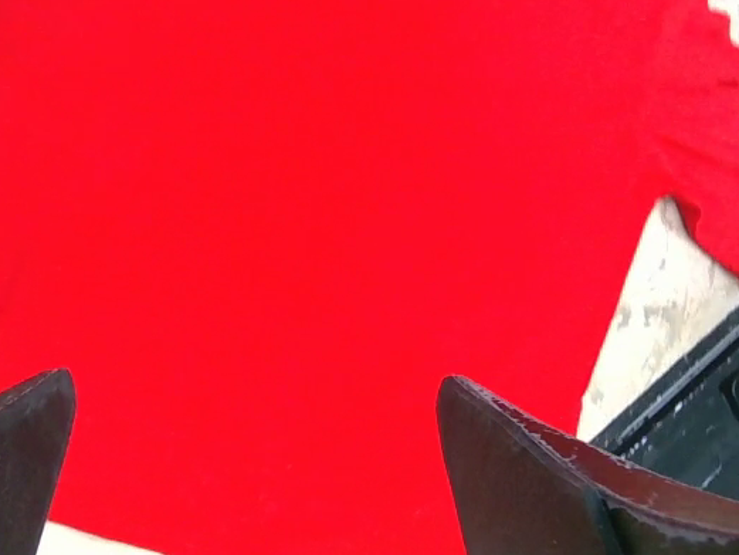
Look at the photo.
- What depth does the camera see pixel (372, 163) at?
- Roughly 402 mm
- Please tell me the depth of pixel (399, 117) as seen from the camera.
- Roughly 414 mm
- Camera distance of pixel (470, 515)?
- Roughly 125 mm
